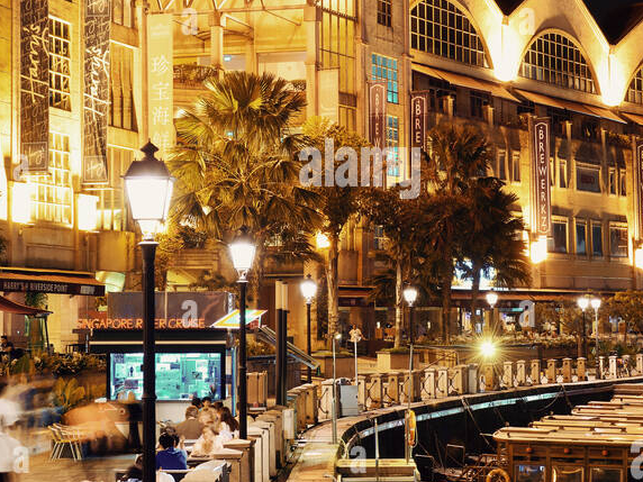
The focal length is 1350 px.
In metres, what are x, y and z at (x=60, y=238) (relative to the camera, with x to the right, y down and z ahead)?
(-9.39, -0.08, 48.98)

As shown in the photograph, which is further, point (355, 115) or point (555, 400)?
point (355, 115)

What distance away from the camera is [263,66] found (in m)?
71.5

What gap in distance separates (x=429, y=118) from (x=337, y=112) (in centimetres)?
944

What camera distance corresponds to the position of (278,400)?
32631 millimetres

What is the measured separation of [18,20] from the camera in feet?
156

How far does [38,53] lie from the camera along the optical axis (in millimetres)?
47805

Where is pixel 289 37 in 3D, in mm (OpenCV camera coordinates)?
(-1688, -10761, 71556)

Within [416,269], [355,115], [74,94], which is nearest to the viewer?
[74,94]

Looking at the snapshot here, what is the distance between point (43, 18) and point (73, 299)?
34.9ft

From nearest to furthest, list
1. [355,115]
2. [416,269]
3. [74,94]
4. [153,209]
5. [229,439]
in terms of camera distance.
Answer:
1. [153,209]
2. [229,439]
3. [74,94]
4. [416,269]
5. [355,115]

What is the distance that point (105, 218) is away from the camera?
52.0 m

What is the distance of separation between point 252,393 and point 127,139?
22666 mm

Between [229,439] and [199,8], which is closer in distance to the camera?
[229,439]

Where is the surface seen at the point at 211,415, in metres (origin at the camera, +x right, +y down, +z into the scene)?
(-1.95, 3.10, 24.22)

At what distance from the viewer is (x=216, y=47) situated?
6382cm

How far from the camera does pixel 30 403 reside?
3089 cm

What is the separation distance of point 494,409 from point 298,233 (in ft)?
40.4

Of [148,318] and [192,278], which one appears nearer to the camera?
[148,318]

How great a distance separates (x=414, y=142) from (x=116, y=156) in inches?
860

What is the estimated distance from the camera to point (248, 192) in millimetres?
43127

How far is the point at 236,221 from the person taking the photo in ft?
145

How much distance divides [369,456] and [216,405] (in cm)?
1812
